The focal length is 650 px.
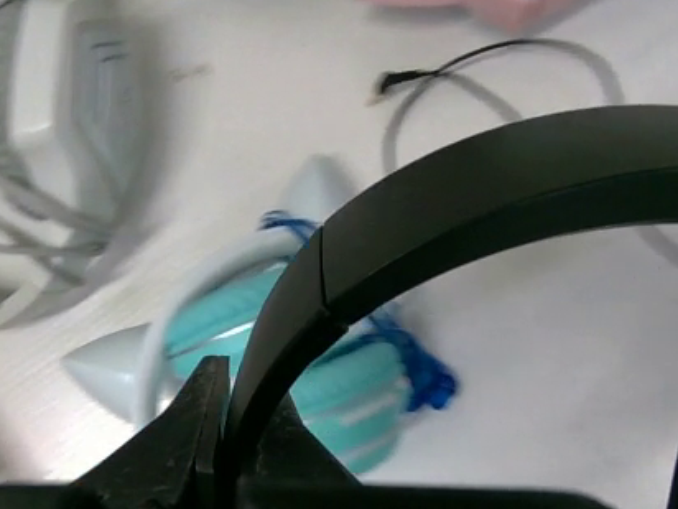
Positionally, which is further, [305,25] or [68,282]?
[305,25]

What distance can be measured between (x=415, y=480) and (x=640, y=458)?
11.6cm

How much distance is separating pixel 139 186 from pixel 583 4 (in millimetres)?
261

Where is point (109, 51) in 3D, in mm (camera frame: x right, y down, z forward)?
(-108, -95, 302)

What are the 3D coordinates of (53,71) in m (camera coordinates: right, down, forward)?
(-0.124, -0.079, 0.274)

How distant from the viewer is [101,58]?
295 millimetres

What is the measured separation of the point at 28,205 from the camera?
289mm

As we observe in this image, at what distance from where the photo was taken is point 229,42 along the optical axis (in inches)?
14.65

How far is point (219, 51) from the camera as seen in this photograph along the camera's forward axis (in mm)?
372

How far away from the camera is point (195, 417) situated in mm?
103

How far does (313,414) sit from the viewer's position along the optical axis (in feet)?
0.892

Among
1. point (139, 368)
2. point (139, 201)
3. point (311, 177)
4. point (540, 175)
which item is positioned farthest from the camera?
point (139, 201)

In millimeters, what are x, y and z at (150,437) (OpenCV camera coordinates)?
(-28, 28, 93)

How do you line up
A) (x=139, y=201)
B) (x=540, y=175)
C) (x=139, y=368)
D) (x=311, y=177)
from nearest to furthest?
(x=540, y=175), (x=139, y=368), (x=311, y=177), (x=139, y=201)

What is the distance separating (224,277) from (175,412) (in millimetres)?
198

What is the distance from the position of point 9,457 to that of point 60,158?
0.185 meters

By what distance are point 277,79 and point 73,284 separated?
159mm

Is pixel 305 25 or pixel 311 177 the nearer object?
pixel 311 177

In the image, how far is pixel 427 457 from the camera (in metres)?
0.344

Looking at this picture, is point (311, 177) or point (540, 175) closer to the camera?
point (540, 175)

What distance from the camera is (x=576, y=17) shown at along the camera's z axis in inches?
14.53

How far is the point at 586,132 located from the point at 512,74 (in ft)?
0.987

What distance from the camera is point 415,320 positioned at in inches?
13.88
